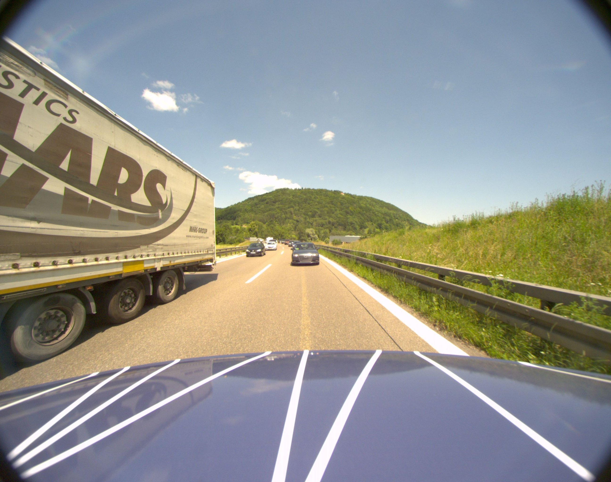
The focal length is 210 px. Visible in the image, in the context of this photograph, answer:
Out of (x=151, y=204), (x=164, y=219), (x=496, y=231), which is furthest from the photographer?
(x=496, y=231)

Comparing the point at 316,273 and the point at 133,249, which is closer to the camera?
the point at 133,249

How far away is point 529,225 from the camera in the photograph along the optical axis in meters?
7.21

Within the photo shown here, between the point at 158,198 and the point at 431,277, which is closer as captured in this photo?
the point at 431,277

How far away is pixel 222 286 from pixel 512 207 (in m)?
12.9

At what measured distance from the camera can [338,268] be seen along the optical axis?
1180cm

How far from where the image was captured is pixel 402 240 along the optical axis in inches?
713

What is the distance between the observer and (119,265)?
4.03 m

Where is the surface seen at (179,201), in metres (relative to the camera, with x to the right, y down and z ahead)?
(-3.61, -1.18, 6.09)

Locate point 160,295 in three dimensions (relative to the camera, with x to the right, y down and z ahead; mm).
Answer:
(-3589, 1268, 5277)

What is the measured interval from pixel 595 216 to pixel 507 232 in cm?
210

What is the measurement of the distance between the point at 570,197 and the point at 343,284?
9.27 m

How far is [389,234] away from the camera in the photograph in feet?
75.0

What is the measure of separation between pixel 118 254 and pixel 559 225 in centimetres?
1205

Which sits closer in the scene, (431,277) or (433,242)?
(431,277)

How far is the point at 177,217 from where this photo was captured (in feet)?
19.7

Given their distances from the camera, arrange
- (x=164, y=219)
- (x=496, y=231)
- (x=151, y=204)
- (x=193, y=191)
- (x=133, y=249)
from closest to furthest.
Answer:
(x=133, y=249) → (x=151, y=204) → (x=164, y=219) → (x=193, y=191) → (x=496, y=231)

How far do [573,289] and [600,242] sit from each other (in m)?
3.40

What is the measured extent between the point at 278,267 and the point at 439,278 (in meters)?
10.1

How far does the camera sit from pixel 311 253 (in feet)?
41.6

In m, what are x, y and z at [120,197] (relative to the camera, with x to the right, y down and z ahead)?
(-3.58, -0.88, 4.13)

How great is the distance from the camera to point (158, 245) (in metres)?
5.13

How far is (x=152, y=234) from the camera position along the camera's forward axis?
4957mm
